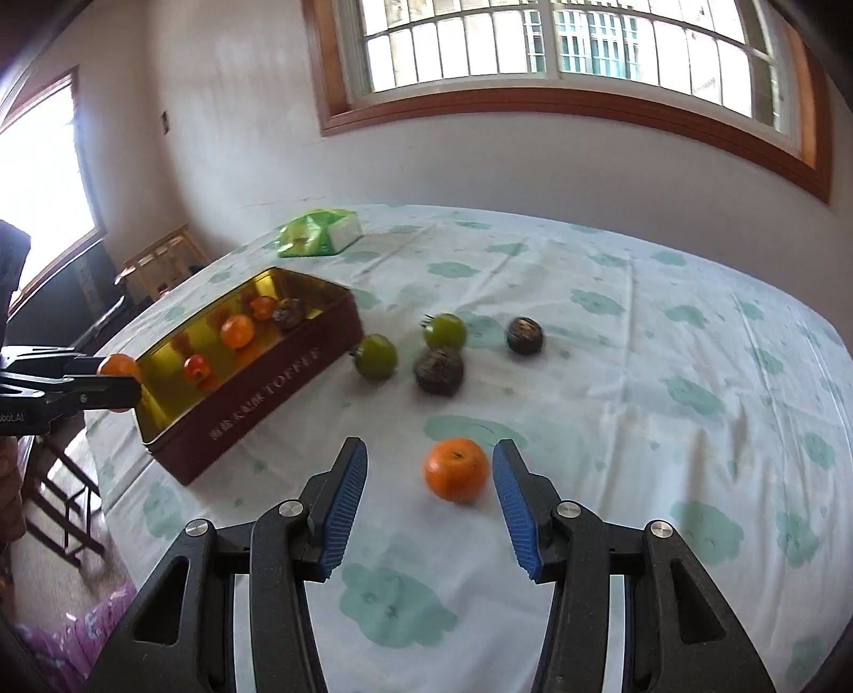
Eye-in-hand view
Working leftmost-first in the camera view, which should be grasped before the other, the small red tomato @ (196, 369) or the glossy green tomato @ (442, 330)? the small red tomato
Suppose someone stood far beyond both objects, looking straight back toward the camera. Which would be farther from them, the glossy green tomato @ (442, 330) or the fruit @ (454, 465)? the fruit
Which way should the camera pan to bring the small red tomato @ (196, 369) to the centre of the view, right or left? left
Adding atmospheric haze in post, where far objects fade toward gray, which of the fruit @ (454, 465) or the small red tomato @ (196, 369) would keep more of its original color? the fruit
